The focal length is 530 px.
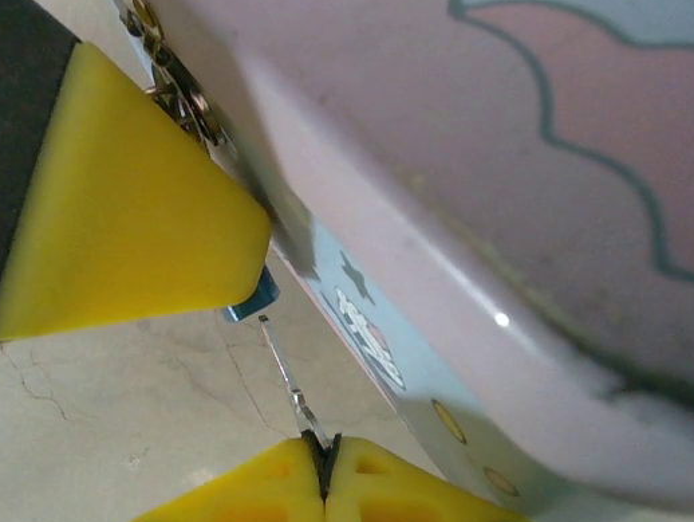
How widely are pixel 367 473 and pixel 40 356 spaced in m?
0.181

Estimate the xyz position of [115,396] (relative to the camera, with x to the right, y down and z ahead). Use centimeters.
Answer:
(-8.5, 5.0, 18.8)

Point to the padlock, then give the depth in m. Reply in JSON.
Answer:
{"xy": [251, 301], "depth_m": 0.093}

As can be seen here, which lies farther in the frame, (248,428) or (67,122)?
(248,428)

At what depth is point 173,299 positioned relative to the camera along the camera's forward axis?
7.5 centimetres

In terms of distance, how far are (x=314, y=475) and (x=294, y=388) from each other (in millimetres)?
85

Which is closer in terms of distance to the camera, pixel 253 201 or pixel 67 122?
pixel 67 122

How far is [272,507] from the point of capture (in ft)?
0.227

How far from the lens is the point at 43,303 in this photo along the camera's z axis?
2.36 inches

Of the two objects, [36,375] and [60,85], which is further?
[36,375]

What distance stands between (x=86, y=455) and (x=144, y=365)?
4.0 centimetres

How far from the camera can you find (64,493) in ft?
0.605

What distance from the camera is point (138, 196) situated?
0.066 metres

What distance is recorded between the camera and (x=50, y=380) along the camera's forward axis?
201mm

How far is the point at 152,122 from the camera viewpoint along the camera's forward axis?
66 millimetres

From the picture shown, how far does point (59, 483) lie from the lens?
0.186 metres

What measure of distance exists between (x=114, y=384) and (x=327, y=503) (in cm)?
14.8

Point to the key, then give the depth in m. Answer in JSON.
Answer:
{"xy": [284, 372], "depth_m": 0.163}

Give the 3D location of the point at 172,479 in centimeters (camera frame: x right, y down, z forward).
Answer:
(-5.8, 7.3, 17.0)
